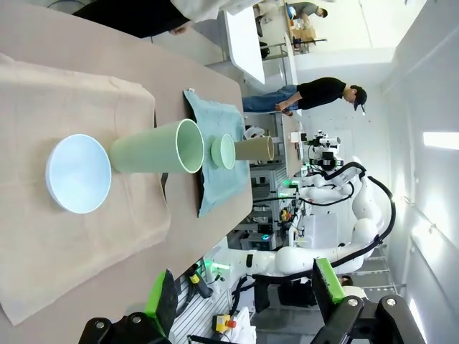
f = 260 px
Q: From this photo, how wide is the light green cup at (171, 147)?
[a] 3.5 centimetres
[b] 7.3 centimetres
A: b
Q: Looking at this photo, what's the depth of the tan cup at (259, 148)?
[a] 52.9 centimetres
[b] 95.8 centimetres
A: b
Q: Could you estimate how far the light green cup at (171, 147) is from the camera?
[a] 25.6 centimetres
[b] 16.5 centimetres
[c] 39.8 centimetres
A: c
Q: What is the distance between the camera and the bowl at (79, 168)?
[a] 23.9 centimetres
[b] 36.9 centimetres
[c] 57.0 centimetres
A: b
Q: How far is the tan cup at (259, 148) to the bowl at (79, 168)?
[a] 69.6 centimetres
[b] 42.4 centimetres
A: a
